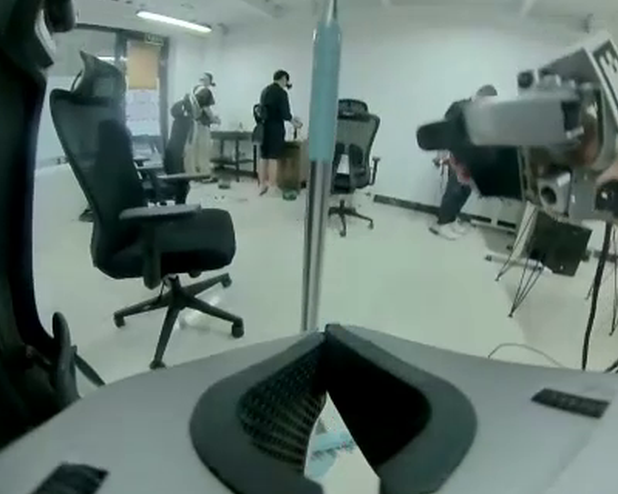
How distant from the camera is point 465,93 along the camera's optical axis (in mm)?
2037

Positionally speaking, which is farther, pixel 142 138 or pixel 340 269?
pixel 142 138

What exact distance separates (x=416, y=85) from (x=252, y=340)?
122.60 inches

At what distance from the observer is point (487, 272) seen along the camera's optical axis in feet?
5.299

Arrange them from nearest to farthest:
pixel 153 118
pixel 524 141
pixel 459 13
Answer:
pixel 524 141 < pixel 459 13 < pixel 153 118

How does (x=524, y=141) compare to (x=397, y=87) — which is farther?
(x=397, y=87)

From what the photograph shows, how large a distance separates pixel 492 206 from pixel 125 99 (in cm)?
566.9

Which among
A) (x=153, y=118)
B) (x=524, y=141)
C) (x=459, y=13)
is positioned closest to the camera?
(x=524, y=141)

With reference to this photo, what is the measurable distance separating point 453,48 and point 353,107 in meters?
1.813

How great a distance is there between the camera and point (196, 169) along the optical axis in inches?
136.30

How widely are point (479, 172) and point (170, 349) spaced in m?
1.216

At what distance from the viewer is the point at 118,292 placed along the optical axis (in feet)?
3.946

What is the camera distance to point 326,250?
1.856 meters

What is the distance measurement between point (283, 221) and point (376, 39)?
2.637 metres

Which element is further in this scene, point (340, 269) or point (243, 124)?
point (243, 124)

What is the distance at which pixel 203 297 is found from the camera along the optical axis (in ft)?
4.203

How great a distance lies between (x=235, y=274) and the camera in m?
1.508

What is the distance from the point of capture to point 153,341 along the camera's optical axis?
96.8cm

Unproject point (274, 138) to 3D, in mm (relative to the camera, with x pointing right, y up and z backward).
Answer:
(-465, 1395, -2785)

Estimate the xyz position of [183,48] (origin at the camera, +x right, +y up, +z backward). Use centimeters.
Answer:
(-234.9, 344.7, -300.9)

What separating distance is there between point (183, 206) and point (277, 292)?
84.7cm

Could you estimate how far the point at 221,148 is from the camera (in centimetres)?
390.9

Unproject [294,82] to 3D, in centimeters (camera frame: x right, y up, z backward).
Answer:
(-25.1, 243.8, -295.4)
